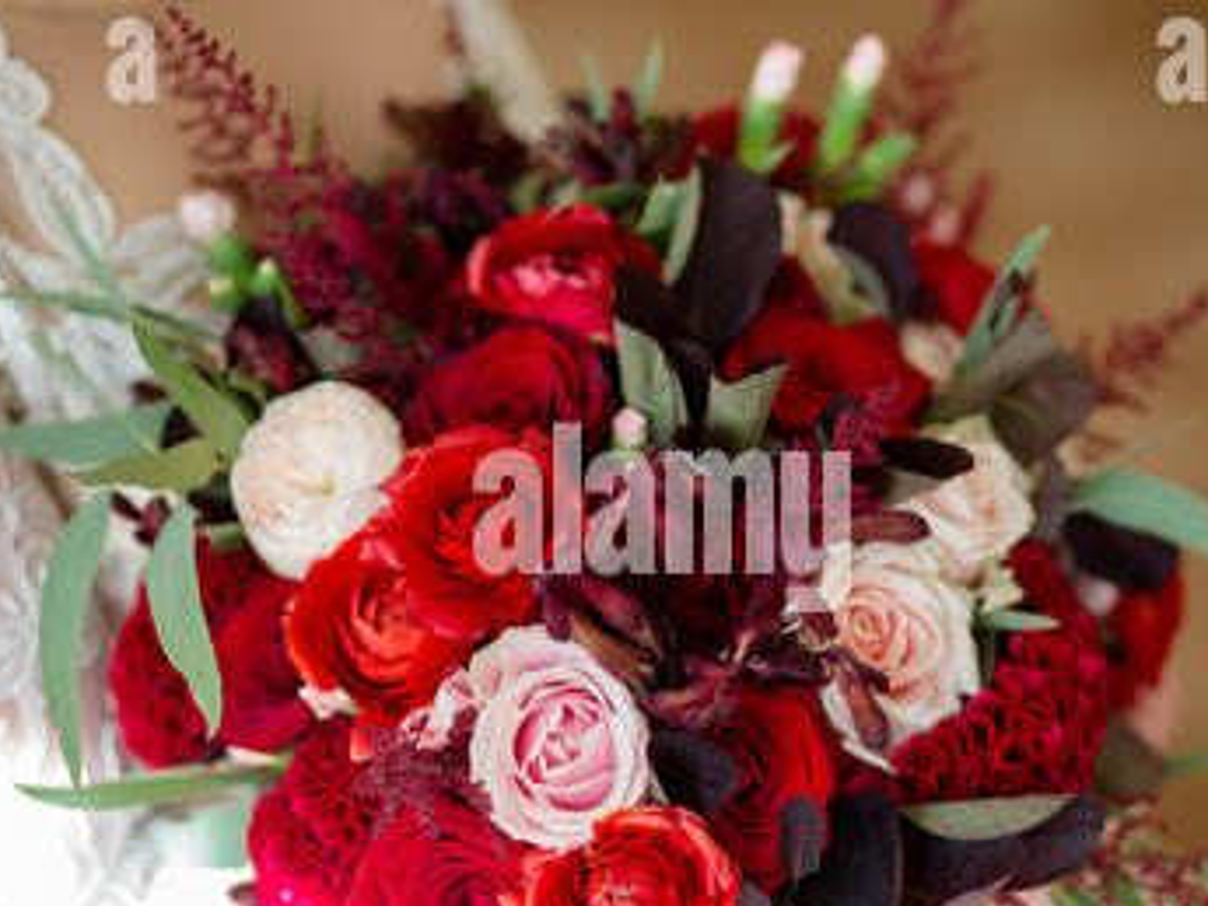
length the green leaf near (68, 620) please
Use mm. 77 mm
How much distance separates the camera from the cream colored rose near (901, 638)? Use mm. 321 mm
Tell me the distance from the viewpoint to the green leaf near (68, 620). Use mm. 345 mm
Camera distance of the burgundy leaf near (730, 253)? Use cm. 35.8 cm
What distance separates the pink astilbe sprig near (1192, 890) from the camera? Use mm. 355 mm
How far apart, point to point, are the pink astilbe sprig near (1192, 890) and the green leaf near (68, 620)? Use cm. 31.6 cm
